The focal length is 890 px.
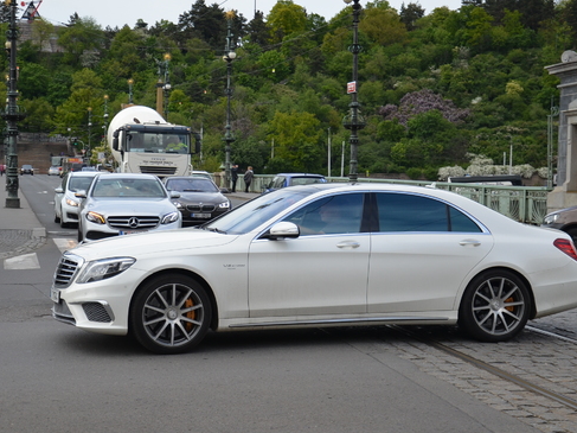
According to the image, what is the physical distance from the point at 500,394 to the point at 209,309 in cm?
248

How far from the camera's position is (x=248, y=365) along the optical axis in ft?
23.0

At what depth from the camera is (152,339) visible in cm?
728

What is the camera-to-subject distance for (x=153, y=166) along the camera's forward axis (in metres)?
32.5

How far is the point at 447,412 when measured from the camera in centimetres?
571

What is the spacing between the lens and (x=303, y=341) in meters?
8.11

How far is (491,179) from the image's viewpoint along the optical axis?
40.8 meters

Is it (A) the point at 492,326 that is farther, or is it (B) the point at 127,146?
(B) the point at 127,146

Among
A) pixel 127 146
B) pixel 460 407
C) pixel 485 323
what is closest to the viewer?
pixel 460 407

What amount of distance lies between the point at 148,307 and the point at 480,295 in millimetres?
3005

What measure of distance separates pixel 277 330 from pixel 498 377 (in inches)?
99.9

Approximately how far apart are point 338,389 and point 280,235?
5.52 feet

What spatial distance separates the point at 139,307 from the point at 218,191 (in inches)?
738

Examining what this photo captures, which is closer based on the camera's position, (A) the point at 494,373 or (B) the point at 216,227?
(A) the point at 494,373

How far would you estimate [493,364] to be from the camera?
23.6ft

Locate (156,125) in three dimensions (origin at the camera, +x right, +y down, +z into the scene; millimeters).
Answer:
(-4979, -3454, 33551)

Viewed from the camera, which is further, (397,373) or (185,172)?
(185,172)

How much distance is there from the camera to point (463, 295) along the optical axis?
26.5 ft

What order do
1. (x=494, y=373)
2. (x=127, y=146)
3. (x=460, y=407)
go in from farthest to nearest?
(x=127, y=146) > (x=494, y=373) > (x=460, y=407)

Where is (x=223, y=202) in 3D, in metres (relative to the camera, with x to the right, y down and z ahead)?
(-1.82, -0.40, 24.87)

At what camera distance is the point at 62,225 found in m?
24.0

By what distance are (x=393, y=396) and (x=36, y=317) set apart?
4.60 m

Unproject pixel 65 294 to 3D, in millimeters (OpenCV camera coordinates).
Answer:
(-1854, 651, 7378)
